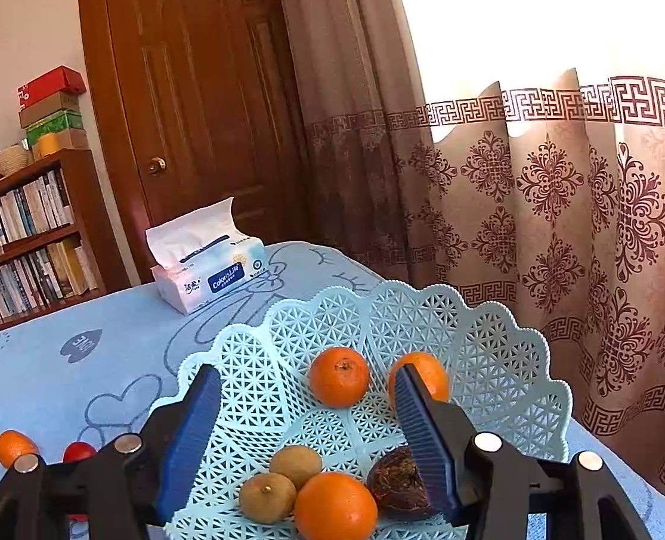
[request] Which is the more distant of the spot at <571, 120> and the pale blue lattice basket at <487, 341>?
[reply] spot at <571, 120>
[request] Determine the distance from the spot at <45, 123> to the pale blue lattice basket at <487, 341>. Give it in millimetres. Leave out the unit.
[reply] 1454
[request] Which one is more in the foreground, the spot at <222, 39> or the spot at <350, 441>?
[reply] spot at <350, 441>
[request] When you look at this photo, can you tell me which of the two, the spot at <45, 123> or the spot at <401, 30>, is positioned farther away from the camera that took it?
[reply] spot at <45, 123>
